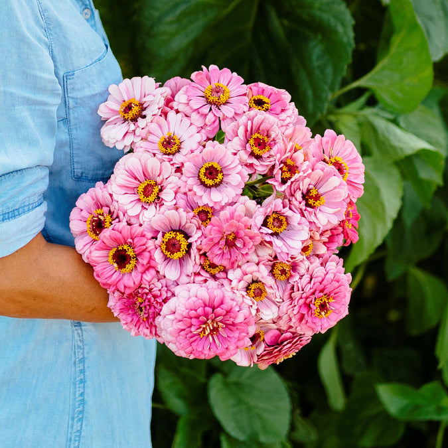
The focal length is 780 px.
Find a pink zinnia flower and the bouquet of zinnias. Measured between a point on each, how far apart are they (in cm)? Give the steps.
Pink zinnia flower: at (205, 321), depth ≈ 74.0 cm
Bouquet of zinnias: at (222, 219), depth ≈ 74.1 cm
Offset across the image ≈ 9.8 cm
Depth offset = 74.1 − 74.0 = 0.1 cm
Total distance = √(offset across the image² + depth offset²) = √(9.8² + 0.1²) = 9.8 cm
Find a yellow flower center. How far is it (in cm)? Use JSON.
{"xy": [97, 223], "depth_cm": 77.7}
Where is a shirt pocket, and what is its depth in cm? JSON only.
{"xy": [89, 119], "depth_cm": 81.8}
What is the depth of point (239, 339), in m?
0.753
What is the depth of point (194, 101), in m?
0.807
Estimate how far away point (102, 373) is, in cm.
89.6
